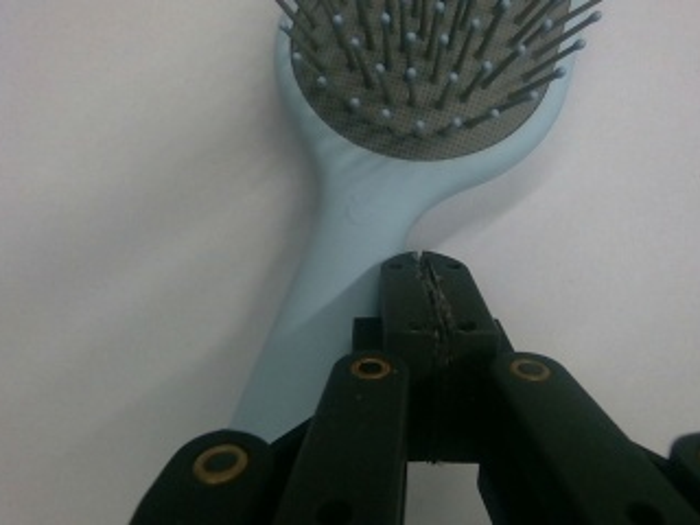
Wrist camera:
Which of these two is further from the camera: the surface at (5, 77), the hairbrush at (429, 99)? surface at (5, 77)
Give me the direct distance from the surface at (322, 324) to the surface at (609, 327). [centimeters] 7.6
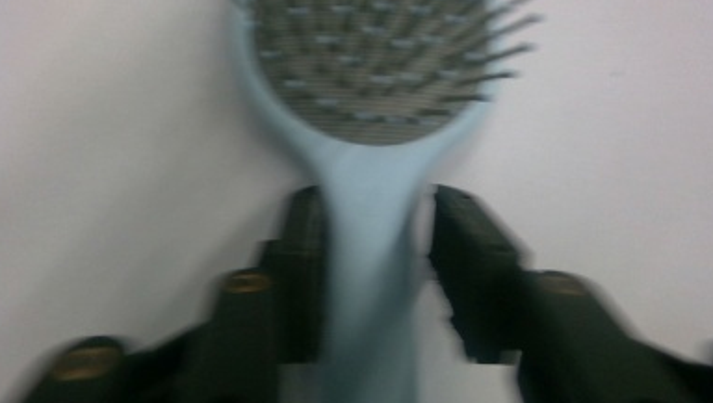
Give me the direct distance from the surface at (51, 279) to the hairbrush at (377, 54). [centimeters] 10.5
